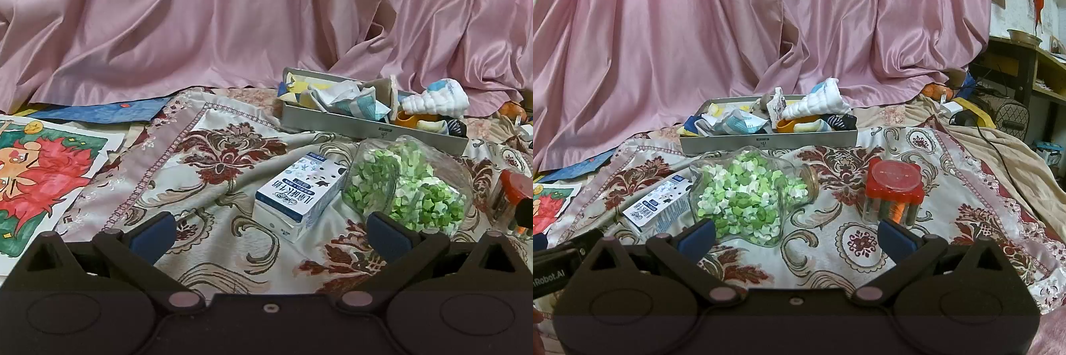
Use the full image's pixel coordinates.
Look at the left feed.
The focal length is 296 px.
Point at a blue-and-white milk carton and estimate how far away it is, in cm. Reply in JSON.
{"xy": [295, 199], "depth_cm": 27.2}
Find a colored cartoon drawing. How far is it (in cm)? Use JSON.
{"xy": [19, 175], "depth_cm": 24.6}
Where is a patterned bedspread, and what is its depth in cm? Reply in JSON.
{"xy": [229, 195], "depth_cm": 29.1}
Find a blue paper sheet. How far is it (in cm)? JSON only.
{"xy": [110, 112], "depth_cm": 42.0}
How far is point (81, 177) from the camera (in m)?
0.271
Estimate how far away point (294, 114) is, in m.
0.457
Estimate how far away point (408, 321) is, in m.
0.048
